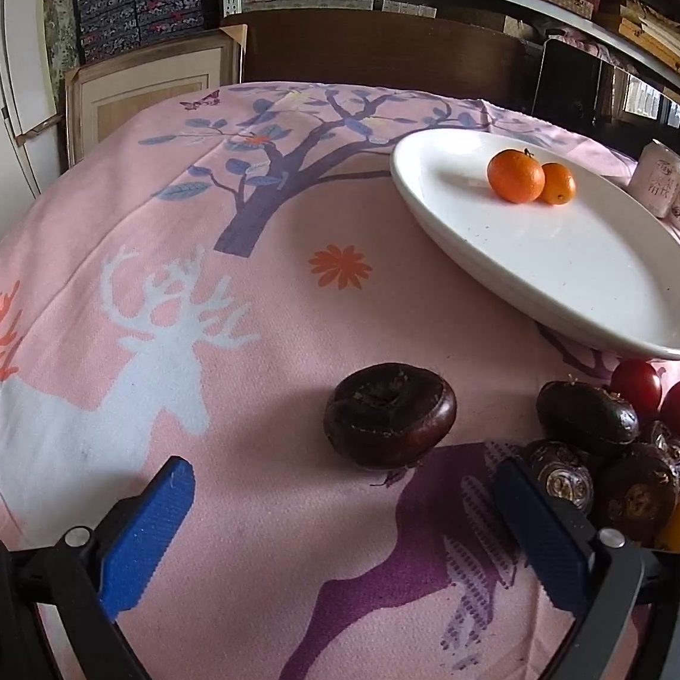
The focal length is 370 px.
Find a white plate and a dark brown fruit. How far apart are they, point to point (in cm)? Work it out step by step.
White plate: pixel (594, 268), depth ≈ 20.4 cm
Dark brown fruit: pixel (389, 411), depth ≈ 11.4 cm
Difference in the image plane ≈ 17.7 cm
Depth difference = 20.4 − 11.4 = 9.0 cm
Distance = √(difference in the image plane² + depth difference²) = √(17.7² + 9.0²) = 19.9 cm
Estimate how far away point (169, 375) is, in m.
0.144
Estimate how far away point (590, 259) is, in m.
0.211
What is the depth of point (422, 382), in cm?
12.0
